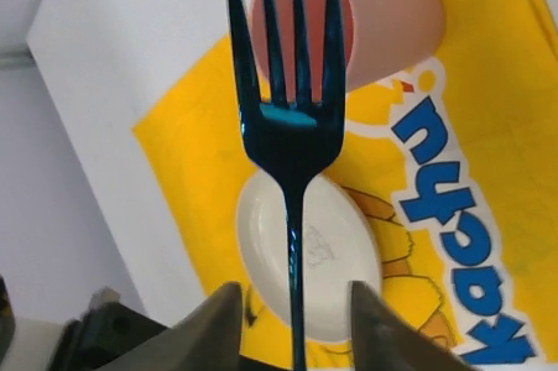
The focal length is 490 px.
1. If the dark blue fork located at column 288, row 130 were put where the pink cup located at column 387, row 12 is and the pink cup located at column 387, row 12 where the dark blue fork located at column 288, row 130 is, would the pink cup located at column 387, row 12 be moving toward the camera?
yes
2. If the image were spun half a turn in its own plane, would the pink cup located at column 387, row 12 lie to the left or right of the dark blue fork located at column 288, row 130?
left
3. Mirror the photo across its vertical centre line. From the pink cup located at column 387, row 12, which way is the dark blue fork located at column 288, row 130 now, right or left?
right
